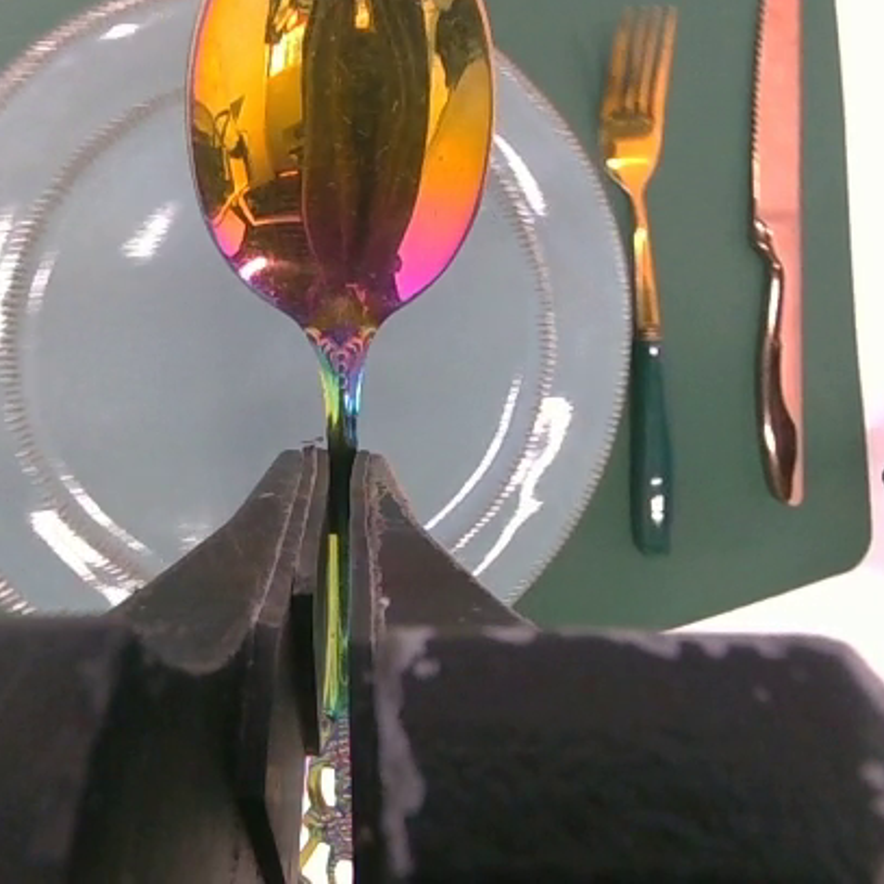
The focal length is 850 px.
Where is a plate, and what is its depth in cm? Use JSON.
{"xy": [96, 389], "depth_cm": 25.2}
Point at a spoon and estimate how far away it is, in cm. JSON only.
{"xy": [342, 59], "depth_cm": 11.5}
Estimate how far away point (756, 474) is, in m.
0.33
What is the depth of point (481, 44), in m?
0.12
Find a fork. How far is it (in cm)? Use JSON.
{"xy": [641, 48], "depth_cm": 29.1}
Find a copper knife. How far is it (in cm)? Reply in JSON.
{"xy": [776, 183], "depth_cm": 30.8}
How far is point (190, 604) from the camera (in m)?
0.08
